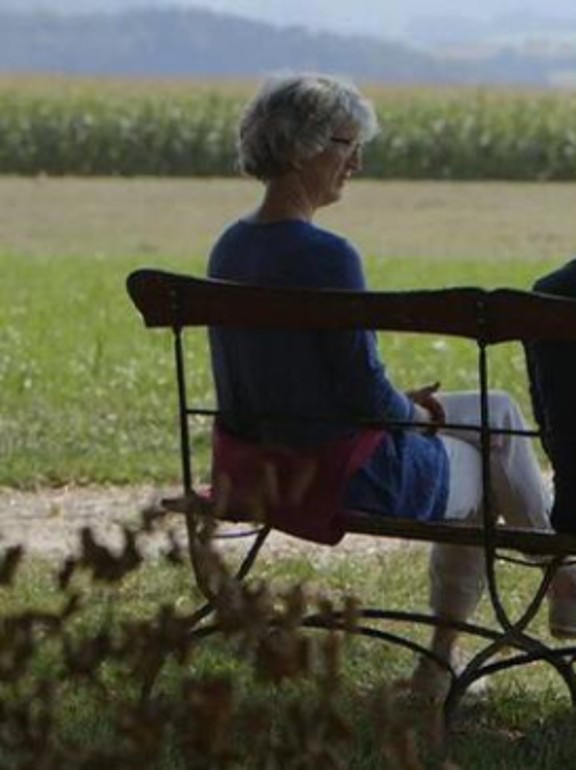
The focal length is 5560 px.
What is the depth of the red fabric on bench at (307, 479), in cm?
1216.4
